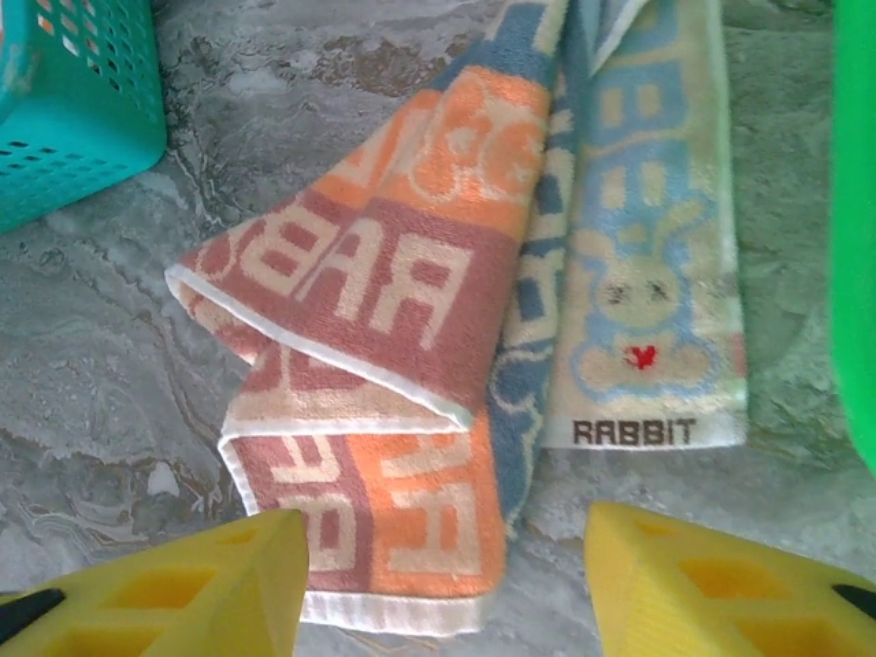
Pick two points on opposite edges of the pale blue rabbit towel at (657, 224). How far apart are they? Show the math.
Actual size ~ 6.2 cm
Opposite edges: (571, 224), (734, 224)
Size in the image = 734 - 571 = 163 px
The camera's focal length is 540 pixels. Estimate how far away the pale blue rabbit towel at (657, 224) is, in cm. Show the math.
Depth = focal length * actual size / size in the image = 540 * 6.2 / 163 = 20.5 cm
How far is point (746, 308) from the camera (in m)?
0.20
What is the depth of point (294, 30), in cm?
28.3
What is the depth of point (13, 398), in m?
0.33
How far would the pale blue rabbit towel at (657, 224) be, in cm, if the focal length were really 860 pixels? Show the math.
Depth = focal length * actual size / size in the image = 860 * 6.2 / 163 = 32.7 cm
